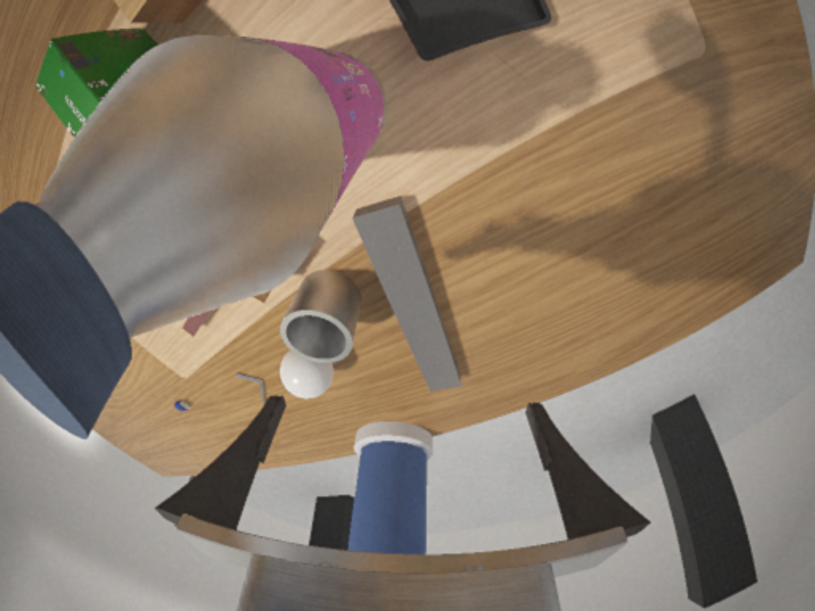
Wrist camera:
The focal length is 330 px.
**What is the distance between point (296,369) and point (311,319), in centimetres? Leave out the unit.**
4.0

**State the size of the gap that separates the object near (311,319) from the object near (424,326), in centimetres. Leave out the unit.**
2.0

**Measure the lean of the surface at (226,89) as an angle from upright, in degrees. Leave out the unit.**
30

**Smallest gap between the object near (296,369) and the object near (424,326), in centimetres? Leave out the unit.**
6.4

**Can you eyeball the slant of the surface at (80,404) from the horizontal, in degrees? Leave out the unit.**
89

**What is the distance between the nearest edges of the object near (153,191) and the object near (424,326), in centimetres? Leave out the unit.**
2.8

